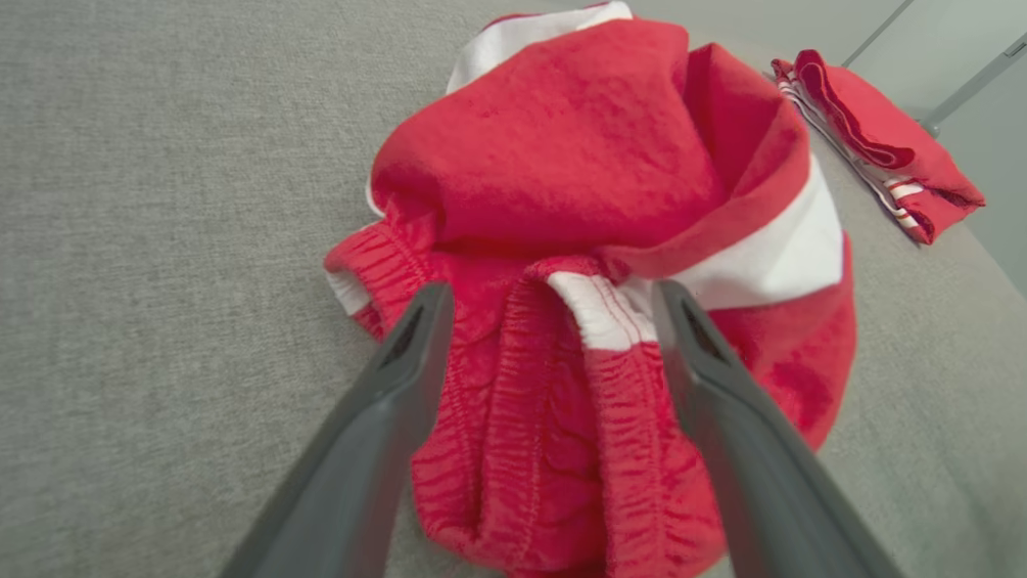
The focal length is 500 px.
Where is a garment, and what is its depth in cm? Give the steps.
Position in the image: (603, 172)
Opposite edges: (417, 511), (775, 90)
Span in the image = sqrt((775 - 417)^2 + (511 - 90)^2) = 553 px
Physical span ≈ 14.4 cm
Distance = focal length * physical span / span in the image = 500 * 14.4 / 553 = 13.0 cm
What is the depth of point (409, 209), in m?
0.143
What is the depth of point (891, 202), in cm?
37.9
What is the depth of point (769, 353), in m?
0.139
